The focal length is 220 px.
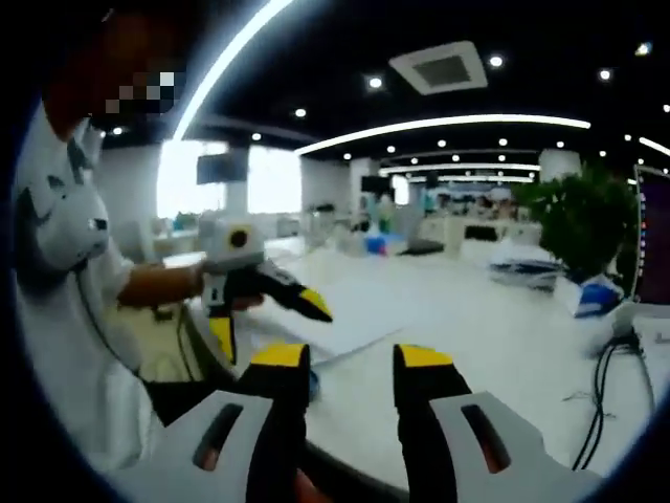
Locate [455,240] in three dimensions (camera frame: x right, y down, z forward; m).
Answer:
(0.356, -0.012, 0.676)

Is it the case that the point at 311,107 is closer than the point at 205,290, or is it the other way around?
the point at 205,290

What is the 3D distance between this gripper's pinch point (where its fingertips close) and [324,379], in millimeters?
111

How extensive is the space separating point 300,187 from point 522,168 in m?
5.97

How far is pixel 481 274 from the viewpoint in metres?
0.51

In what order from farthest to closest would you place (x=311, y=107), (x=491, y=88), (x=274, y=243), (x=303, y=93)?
(x=311, y=107) > (x=303, y=93) > (x=491, y=88) > (x=274, y=243)

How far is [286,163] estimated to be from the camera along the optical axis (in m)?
5.18

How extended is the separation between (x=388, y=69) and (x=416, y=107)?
4.134 feet

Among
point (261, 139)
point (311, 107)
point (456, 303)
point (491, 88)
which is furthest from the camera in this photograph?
point (261, 139)

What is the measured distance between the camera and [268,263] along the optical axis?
11.43 inches

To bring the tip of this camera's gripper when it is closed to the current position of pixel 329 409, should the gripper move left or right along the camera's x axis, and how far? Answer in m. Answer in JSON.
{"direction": "left", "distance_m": 0.028}

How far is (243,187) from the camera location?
4372 mm

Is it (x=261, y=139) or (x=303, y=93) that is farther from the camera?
(x=261, y=139)

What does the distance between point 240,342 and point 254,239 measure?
5.47 inches

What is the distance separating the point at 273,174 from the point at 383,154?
3010 mm

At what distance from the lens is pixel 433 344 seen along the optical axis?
0.24m

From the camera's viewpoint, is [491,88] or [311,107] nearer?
[491,88]

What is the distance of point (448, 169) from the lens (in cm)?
521.6

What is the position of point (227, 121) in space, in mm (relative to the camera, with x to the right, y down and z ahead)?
(-2240, -2293, 3246)

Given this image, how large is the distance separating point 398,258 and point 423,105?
3.75 metres

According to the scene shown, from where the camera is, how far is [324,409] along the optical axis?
154mm

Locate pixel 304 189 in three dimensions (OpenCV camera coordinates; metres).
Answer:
(-1.133, -1.424, 5.581)

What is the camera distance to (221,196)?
13.128 ft

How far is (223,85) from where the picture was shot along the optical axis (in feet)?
7.55

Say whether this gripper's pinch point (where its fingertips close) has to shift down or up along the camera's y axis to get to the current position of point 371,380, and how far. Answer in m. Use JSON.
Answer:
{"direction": "down", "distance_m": 0.081}

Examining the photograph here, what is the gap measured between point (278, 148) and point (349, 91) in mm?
2630

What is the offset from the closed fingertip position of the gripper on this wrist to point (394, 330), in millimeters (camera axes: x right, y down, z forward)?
(53, 64, 161)
